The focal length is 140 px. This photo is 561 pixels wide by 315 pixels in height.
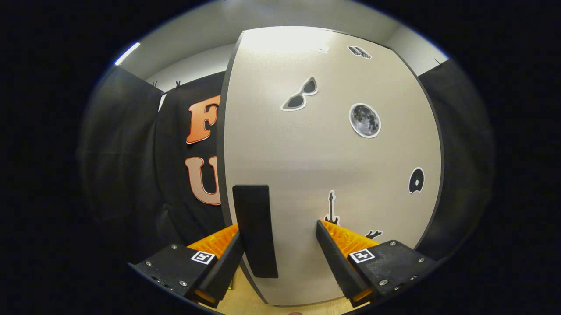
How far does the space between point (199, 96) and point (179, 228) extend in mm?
988

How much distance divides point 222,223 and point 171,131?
2.417 ft

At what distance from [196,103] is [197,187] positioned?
584 mm

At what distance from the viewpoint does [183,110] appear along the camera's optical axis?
70.4 centimetres

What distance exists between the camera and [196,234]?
26.90 inches

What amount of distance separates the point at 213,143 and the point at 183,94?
1.859ft

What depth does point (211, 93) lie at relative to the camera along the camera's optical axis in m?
0.701

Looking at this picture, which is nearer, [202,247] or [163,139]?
[202,247]

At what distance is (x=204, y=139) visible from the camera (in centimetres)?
68.5

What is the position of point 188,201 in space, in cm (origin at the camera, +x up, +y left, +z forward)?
(-26.6, 57.6, 69.1)

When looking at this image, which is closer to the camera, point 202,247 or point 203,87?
point 202,247

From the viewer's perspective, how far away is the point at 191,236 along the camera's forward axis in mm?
668

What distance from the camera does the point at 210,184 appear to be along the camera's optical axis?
68.2 cm

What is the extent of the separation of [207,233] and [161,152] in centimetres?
65.7

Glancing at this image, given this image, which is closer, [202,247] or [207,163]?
[202,247]

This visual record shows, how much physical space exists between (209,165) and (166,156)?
0.358 meters

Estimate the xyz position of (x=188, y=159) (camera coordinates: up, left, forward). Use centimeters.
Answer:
(2.2, 55.0, 68.9)

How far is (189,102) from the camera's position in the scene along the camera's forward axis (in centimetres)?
70.7

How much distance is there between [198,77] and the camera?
0.739 meters

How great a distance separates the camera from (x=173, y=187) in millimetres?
680

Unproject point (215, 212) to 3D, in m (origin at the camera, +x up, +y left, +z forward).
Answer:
(-0.316, 0.383, 0.688)
